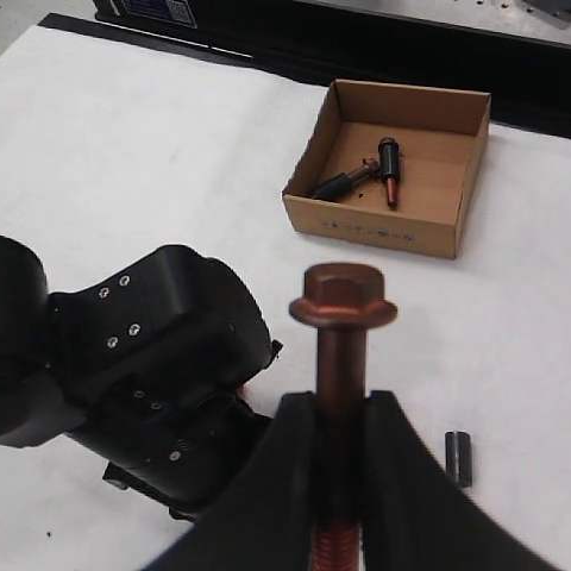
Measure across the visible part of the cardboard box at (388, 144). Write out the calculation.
Real size ≈ 14.9 cm
Edges: (370, 244), (400, 84)
Apparent size = sqrt((400 - 370)^2 + (244 - 84)^2) = 163 px
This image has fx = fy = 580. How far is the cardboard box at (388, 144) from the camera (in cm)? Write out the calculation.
Distance = focal length * real size / apparent size = 580 * 14.9 / 163 = 53.0 cm
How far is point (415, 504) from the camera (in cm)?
7.8
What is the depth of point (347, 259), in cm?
50.1
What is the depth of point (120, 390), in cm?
24.4
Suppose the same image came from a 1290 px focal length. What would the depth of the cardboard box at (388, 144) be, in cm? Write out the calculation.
Distance = focal length * real size / apparent size = 1290 * 14.9 / 163 = 117.9 cm
